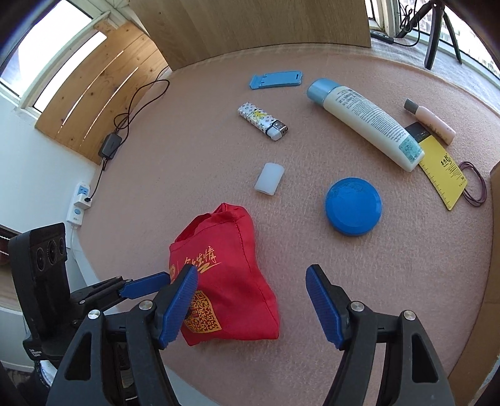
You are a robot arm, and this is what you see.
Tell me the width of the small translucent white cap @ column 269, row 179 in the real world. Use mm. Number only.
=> 20
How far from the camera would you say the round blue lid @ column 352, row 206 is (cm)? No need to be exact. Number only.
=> 14
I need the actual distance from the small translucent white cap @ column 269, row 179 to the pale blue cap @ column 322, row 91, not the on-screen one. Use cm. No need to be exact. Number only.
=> 12
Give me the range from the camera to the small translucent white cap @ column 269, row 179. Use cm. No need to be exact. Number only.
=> 18
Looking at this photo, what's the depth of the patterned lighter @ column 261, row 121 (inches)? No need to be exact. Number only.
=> 8
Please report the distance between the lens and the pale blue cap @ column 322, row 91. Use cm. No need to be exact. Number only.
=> 17
